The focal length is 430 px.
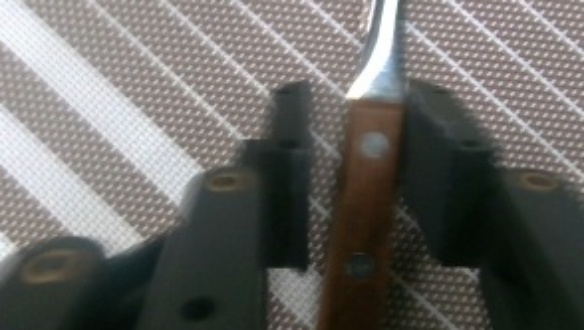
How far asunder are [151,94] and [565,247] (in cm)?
9.9

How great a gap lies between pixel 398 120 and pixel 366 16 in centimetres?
3.5

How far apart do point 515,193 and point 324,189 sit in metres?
0.04

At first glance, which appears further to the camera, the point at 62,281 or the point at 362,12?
the point at 362,12

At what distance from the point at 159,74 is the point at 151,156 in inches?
0.85

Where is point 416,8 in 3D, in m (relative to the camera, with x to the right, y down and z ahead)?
(0.033, -0.042, 0.112)

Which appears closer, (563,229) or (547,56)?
(563,229)

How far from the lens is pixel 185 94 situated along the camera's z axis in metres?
0.12

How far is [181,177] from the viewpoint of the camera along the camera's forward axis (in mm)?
113

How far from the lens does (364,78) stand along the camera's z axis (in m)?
0.11

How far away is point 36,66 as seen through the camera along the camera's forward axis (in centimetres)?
11.9

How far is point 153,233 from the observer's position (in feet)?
0.37

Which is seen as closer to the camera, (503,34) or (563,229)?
(563,229)

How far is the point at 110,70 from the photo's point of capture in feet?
0.39

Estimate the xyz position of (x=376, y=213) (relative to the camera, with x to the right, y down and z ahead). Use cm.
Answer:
(1.8, 1.0, 9.2)

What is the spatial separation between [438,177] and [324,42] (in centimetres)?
5.2

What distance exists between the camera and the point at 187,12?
11.7cm

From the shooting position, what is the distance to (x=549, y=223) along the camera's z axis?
6.3cm

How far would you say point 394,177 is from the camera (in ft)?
0.31

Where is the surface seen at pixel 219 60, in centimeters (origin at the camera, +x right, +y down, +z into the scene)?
(-1.9, -2.7, 11.5)

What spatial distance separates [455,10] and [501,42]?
0.58 inches
